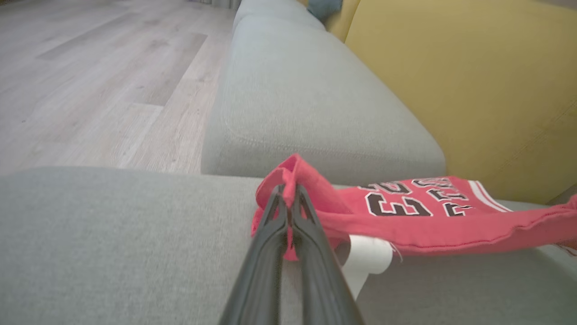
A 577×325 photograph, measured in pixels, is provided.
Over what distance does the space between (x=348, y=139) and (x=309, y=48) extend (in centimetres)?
54.3

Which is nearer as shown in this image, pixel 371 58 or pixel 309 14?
pixel 371 58

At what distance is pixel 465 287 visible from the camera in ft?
0.721

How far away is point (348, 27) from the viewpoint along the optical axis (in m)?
1.236

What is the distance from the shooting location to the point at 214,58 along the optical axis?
152.8 centimetres

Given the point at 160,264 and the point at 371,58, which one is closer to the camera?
the point at 160,264

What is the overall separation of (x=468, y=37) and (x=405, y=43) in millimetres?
251

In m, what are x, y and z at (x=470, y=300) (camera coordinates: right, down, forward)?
(0.181, 0.127, 0.208)

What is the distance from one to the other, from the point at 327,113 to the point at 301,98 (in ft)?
0.234

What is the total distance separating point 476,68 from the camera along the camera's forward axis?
518 millimetres

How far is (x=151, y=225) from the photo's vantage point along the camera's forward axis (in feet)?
0.673

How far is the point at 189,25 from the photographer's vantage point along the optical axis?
195.6 centimetres

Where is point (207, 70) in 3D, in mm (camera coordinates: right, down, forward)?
(-504, -629, 1350)

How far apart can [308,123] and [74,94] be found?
1.086 m

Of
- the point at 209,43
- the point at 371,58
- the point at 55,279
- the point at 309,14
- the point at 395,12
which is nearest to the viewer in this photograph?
the point at 55,279

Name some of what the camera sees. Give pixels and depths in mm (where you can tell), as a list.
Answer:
- grey sofa seat (113, 234): 191 mm
- garment (428, 212)

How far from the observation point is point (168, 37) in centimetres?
162.2

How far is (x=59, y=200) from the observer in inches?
8.12
